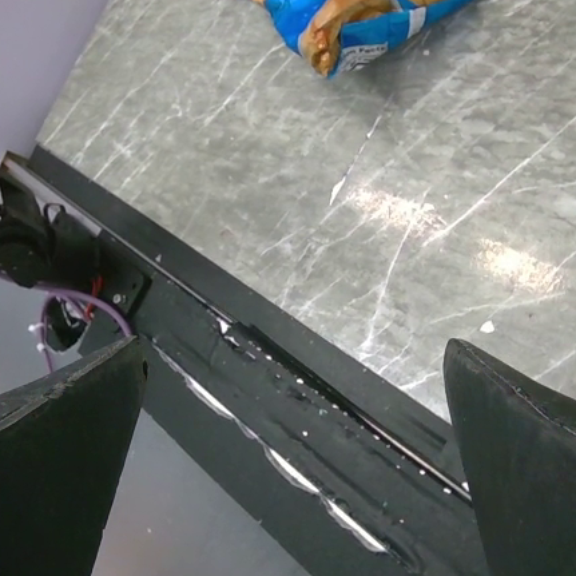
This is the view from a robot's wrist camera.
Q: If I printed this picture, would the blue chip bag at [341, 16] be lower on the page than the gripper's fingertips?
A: No.
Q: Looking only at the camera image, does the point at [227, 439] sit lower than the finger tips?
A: Yes.
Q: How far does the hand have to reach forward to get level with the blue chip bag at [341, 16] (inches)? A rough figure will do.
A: Looks like 13 inches.
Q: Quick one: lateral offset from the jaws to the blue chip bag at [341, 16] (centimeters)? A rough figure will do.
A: Should be 3 centimeters to the right.
